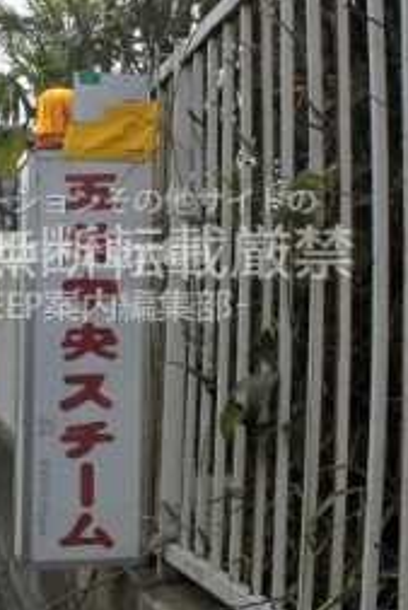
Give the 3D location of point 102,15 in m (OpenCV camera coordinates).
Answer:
(-0.61, -1.75, 7.16)

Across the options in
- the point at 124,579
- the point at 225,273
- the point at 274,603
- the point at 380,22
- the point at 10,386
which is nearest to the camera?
the point at 380,22

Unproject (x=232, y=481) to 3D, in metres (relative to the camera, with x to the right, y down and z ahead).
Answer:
(0.07, 0.43, 3.00)

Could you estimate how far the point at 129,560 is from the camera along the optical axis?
3662mm

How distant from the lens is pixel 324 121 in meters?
2.55

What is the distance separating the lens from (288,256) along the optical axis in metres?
2.60

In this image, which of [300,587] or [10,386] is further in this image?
[10,386]

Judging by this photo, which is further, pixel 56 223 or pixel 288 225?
pixel 56 223

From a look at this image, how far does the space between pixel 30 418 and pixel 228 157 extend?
1167 millimetres

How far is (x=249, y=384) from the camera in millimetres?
2733

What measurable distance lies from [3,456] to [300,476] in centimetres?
470

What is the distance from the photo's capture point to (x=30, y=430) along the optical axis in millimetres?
3776

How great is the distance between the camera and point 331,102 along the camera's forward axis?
105 inches

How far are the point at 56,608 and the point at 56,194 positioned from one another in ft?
5.88

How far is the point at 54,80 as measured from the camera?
764 cm

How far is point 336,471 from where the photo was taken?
236 cm

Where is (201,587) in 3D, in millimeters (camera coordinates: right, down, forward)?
(-9, 755, 3259)

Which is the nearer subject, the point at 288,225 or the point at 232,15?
the point at 288,225

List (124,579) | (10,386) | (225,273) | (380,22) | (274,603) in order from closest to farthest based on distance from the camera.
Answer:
(380,22) → (274,603) → (225,273) → (124,579) → (10,386)

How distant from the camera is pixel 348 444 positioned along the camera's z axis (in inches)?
95.8

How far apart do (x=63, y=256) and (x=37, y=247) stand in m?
0.10

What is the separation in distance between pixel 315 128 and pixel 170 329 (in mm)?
1237

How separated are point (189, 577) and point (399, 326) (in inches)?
47.2
